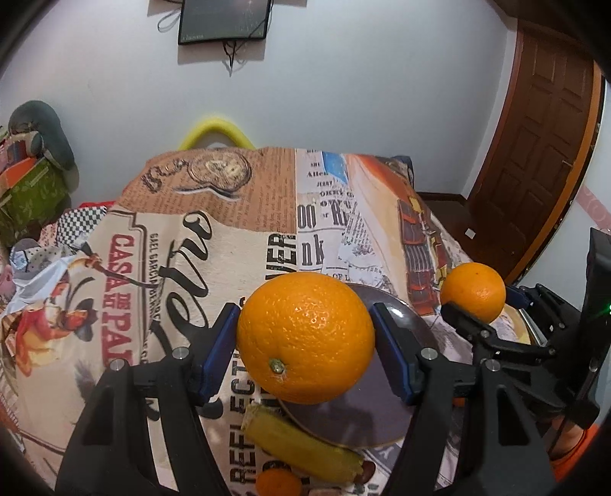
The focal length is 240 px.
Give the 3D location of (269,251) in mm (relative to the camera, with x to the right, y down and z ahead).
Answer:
(-53, 8, 335)

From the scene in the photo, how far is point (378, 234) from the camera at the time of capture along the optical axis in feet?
1.238

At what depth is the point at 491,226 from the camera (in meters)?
1.583

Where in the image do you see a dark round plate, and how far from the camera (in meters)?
[367,412], 0.179 meters

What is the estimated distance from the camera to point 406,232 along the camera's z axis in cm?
39.1

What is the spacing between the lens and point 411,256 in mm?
359

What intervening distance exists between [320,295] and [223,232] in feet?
0.906

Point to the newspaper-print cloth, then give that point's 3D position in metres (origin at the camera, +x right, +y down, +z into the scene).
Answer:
[172,267], at (-0.161, 0.026, 0.250)

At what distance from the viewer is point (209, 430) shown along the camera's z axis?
0.491 feet

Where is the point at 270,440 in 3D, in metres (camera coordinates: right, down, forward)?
(-0.028, 0.156, 0.138)

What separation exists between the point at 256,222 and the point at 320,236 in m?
0.106

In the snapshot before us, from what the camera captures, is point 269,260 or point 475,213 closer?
point 269,260

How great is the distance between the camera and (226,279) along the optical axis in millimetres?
285

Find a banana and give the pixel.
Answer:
(302,448)

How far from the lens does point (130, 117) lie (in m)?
0.794

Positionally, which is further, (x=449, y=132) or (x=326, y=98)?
(x=449, y=132)

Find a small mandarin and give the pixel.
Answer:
[277,483]

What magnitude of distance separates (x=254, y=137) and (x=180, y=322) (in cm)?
112.0

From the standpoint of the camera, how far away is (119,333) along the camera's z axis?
0.183m

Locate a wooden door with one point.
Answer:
(542,153)

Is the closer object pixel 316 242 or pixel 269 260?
pixel 269 260

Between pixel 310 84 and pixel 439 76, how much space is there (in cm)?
90.1
